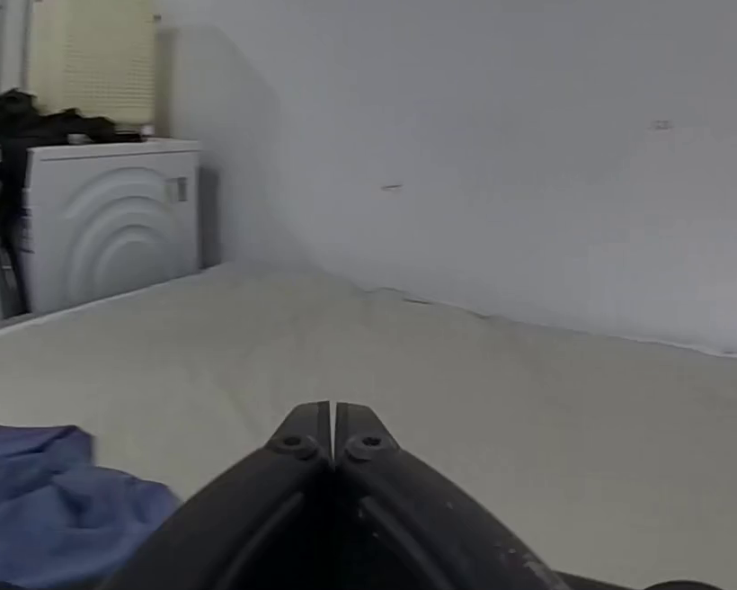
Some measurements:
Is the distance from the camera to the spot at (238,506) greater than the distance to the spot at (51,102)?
nope
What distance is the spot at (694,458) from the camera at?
~59.8cm
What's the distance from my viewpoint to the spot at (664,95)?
~90.7cm
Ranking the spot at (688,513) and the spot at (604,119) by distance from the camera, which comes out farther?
the spot at (604,119)
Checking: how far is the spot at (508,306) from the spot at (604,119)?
~48.6cm
